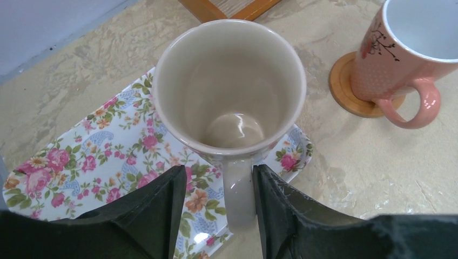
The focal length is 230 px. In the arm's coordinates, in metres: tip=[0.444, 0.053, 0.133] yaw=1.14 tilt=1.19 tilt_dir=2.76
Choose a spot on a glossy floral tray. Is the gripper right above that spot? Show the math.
Glossy floral tray: pixel (118, 148)
Where the gripper would land: (220, 170)
Gap right in the picture ~ -0.139 m
Gap up in the picture ~ 0.048 m
Picture right, in the arm's axes = (cos(yaw), sin(yaw)) = (cos(1.14), sin(1.14)) = (0.418, 0.909)
Picture up, in the arm's axes = (-sin(yaw), cos(yaw)) = (-0.909, 0.418)
Move = gap right * picture right + gap up * picture up = -0.139 * (0.418, 0.909) + 0.048 * (-0.909, 0.418) = (-0.102, -0.106) m
Goal = tip + move = (0.444, 0.053) + (-0.102, -0.106) = (0.342, -0.053) m
Length of the move = sqrt((-0.102)**2 + (-0.106)**2) = 0.147 m
Lined up (within 0.02 m)? 0.147 >= 0.02, so no
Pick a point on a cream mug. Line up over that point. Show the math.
Cream mug: pixel (229, 86)
Where the gripper would land: (220, 170)
Gap right in the picture ~ 0.004 m
Gap up in the picture ~ 0.065 m
Picture right, in the arm's axes = (cos(yaw), sin(yaw)) = (cos(1.14), sin(1.14)) = (0.418, 0.909)
Picture up, in the arm's axes = (-sin(yaw), cos(yaw)) = (-0.909, 0.418)
Move = gap right * picture right + gap up * picture up = 0.004 * (0.418, 0.909) + 0.065 * (-0.909, 0.418) = (-0.057, 0.031) m
Goal = tip + move = (0.444, 0.053) + (-0.057, 0.031) = (0.387, 0.084) m
Length of the move = sqrt((-0.057)**2 + 0.031**2) = 0.065 m
Already lined up (within 0.02 m)? 0.065 >= 0.02, so no
